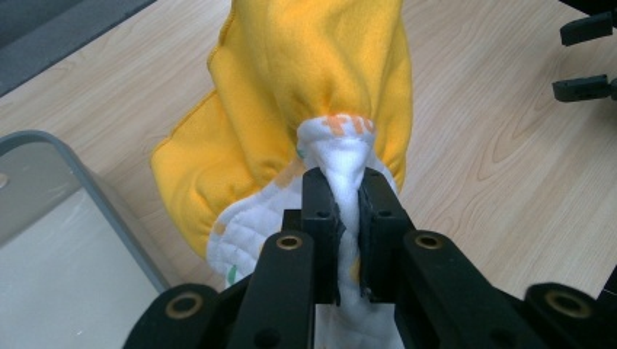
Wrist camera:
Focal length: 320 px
**Question:** need distance pixel (58, 239) to pixel (170, 261)
Answer in metres. No need to be exact.
**Answer:** 0.11 metres

**Question:** need distance pixel (508, 229) to pixel (88, 146)
Answer in metres. No need to be exact.
**Answer:** 0.44 metres

**Question:** need distance pixel (365, 255) to pixel (587, 189)
Answer in metres. No need to be exact.
**Answer:** 0.35 metres

